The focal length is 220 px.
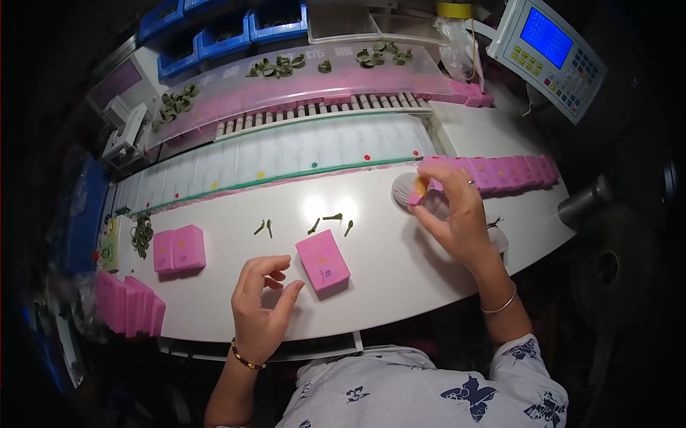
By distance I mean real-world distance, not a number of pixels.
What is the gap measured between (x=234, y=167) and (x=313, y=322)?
0.300 meters

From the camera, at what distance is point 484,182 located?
1.148 feet

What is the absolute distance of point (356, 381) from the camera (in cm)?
23.4

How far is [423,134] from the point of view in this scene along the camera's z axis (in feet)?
1.364

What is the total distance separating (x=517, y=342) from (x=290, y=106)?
60.1cm

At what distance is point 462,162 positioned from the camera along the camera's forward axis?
0.361 m

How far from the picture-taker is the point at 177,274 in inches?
11.30

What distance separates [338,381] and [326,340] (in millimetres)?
121

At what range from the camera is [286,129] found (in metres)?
0.393

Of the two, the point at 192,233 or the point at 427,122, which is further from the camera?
the point at 427,122

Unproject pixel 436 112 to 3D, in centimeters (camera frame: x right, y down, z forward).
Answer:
(21.4, -24.1, 44.4)

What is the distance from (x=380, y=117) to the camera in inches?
16.15

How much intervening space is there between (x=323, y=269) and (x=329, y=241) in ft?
0.131

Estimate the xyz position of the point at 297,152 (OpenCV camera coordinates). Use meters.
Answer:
(-0.087, -0.111, 0.374)

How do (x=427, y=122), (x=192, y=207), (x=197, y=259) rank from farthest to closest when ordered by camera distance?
1. (x=427, y=122)
2. (x=192, y=207)
3. (x=197, y=259)

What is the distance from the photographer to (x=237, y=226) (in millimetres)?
335

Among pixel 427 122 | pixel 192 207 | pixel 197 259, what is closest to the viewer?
pixel 197 259

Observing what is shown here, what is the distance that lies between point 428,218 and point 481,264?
9.5 centimetres

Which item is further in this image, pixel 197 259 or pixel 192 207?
pixel 192 207

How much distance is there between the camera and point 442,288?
0.313 m

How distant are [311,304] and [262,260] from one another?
0.120 m

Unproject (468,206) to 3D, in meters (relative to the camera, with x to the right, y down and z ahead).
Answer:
(0.144, -0.009, 0.228)

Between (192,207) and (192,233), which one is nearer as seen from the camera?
(192,233)
